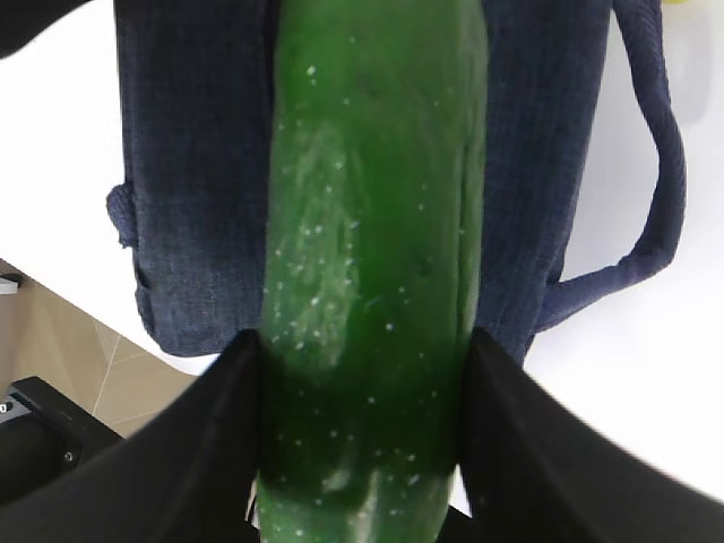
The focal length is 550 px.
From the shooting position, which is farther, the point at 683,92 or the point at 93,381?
the point at 93,381

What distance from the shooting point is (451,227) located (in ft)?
0.340

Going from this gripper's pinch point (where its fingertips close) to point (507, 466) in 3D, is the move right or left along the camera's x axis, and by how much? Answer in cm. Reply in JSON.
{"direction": "right", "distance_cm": 2.3}

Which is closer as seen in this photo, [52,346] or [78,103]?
[78,103]

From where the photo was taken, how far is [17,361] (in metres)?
1.666

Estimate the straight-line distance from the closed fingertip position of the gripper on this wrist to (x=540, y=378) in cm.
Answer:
25.8

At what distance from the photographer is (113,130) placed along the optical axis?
441 mm

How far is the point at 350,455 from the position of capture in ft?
0.325

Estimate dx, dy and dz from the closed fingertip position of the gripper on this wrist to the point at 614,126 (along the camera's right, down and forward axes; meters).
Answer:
(0.143, -0.096, 0.195)

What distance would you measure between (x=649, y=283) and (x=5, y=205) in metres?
0.513

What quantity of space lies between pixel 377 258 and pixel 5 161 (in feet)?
1.665

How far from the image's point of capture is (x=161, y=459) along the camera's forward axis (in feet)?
0.237

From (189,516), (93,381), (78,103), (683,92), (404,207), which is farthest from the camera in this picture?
(93,381)

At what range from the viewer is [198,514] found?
0.071 meters

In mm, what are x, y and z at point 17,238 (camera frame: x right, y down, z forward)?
(-305, -11, 492)

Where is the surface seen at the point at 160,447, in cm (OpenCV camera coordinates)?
(-2.7, 2.6, 7.5)

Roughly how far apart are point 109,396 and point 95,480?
1668 mm

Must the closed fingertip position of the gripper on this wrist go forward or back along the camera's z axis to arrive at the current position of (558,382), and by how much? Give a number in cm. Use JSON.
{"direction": "forward", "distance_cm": 22.3}

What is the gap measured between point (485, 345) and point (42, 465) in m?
0.435

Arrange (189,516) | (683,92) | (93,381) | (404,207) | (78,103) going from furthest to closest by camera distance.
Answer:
1. (93,381)
2. (78,103)
3. (683,92)
4. (404,207)
5. (189,516)

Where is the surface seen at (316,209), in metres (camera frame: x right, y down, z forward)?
(-0.009, -0.007, 0.099)

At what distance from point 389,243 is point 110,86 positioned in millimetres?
415

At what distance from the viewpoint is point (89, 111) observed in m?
0.447

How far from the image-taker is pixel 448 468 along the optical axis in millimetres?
109

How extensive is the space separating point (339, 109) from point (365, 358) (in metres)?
0.044

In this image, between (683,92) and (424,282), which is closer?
(424,282)

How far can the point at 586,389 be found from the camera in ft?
1.113
